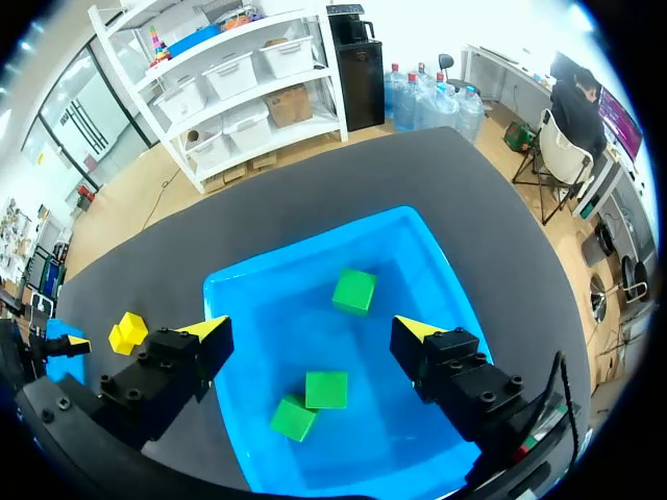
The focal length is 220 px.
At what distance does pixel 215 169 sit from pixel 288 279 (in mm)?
1481

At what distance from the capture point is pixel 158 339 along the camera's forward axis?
0.063 m

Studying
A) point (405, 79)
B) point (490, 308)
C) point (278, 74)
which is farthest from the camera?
point (405, 79)

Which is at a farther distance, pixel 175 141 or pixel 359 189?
pixel 175 141

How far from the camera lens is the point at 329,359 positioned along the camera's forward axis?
0.169 metres

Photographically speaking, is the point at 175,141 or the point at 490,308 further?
the point at 175,141

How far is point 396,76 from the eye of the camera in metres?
1.176

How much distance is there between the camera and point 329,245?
0.149m

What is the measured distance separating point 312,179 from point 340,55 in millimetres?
1263

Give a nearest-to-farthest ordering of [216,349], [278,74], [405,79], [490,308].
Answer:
1. [216,349]
2. [490,308]
3. [278,74]
4. [405,79]

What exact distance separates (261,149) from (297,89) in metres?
0.483

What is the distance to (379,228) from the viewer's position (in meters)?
0.151

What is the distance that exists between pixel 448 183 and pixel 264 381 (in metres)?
0.304

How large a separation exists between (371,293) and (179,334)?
0.135 metres

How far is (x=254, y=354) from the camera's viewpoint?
0.171m

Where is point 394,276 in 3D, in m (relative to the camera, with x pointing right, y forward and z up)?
(0.067, 0.193, -0.030)

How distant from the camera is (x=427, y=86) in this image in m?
1.031

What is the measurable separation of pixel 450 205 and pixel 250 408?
0.950 feet

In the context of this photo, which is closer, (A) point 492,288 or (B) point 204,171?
(A) point 492,288

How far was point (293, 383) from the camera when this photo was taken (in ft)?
0.532

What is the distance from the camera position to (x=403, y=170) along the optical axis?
26.6 centimetres

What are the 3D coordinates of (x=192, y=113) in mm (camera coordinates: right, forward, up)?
(-776, 991, 790)

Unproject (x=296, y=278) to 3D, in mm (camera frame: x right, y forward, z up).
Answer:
(-20, 175, -28)
